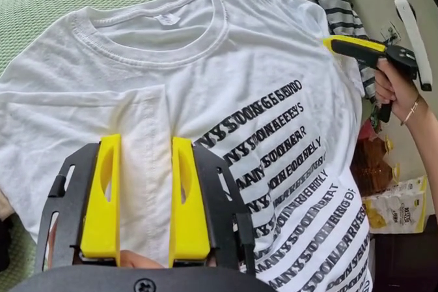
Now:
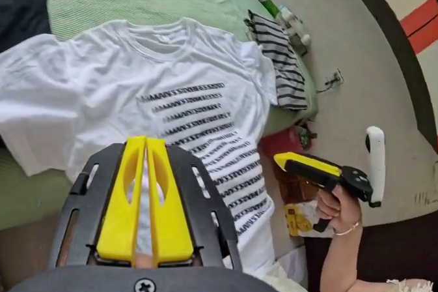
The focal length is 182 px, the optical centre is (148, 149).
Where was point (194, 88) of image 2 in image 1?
[255, 107]
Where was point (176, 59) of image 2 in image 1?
[204, 53]
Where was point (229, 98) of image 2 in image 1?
[313, 109]
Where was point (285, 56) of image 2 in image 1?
[351, 15]
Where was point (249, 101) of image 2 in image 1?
[339, 103]
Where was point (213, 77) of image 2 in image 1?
[280, 72]
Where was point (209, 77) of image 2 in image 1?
[274, 74]
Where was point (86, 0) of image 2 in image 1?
[27, 5]
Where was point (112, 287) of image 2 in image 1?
on the gripper
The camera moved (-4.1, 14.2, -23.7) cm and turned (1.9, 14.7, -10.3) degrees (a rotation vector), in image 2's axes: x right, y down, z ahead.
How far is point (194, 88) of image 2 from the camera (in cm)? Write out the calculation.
In image 1: (255, 107)
Lens distortion: too large to triangulate
Estimated depth ≈ 47.0 cm
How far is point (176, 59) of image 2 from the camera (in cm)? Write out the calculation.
In image 1: (204, 53)
Lens distortion: too large to triangulate
Estimated depth ≈ 47.9 cm
